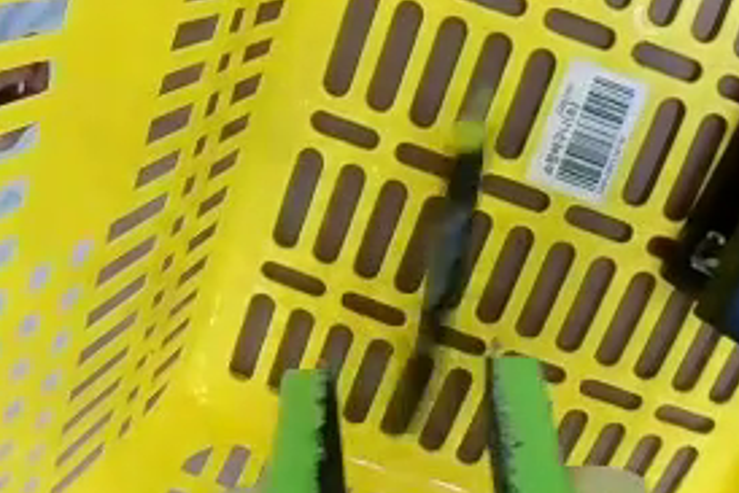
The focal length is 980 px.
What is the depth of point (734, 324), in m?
0.237
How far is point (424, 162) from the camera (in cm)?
29.5
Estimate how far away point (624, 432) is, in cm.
30.7
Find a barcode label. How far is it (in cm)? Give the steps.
Position in the image: (597, 106)
Edge pixels: (564, 191), (610, 73)
Span in pixels = sqrt((610 - 564)**2 + (191 - 73)**2) = 127 px
Physical span ~ 3.8 cm
Depth = focal length * physical span / span in pixels = 980 * 3.8 / 127 = 29.3 cm
